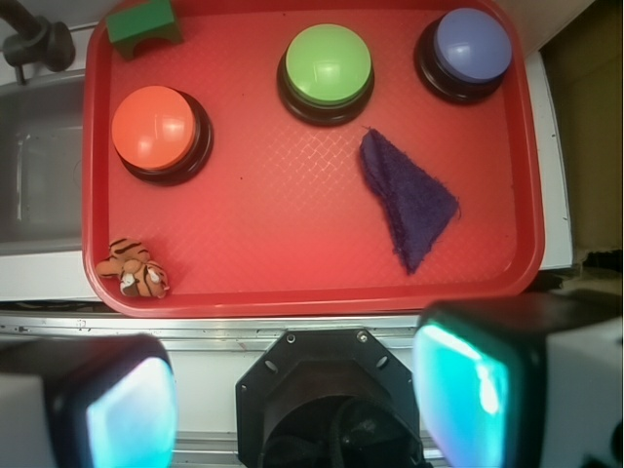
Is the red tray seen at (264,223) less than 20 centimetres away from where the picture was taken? No
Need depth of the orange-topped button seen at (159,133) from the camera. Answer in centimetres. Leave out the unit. 25.7
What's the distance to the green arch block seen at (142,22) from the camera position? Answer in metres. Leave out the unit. 0.271
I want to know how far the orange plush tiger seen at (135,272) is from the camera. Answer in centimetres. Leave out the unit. 26.6
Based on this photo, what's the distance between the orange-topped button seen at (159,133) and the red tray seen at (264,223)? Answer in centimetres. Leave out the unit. 11.4
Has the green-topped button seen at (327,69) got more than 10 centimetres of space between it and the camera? Yes
